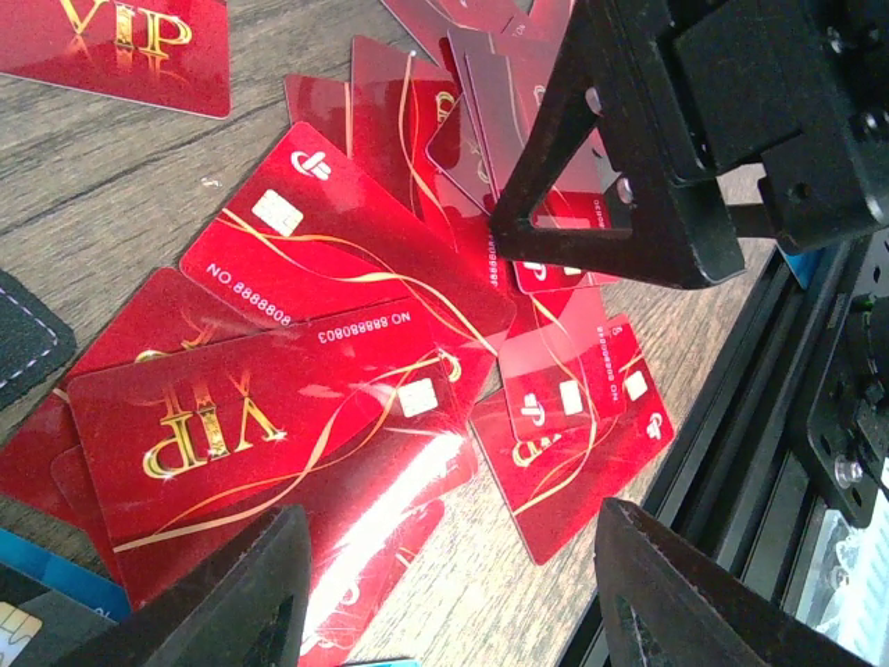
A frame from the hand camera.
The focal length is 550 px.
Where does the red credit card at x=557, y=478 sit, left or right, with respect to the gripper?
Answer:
Right
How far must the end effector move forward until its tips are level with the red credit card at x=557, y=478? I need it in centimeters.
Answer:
6.9 cm
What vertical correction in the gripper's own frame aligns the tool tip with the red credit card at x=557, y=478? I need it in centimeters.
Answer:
Down 4.3 cm
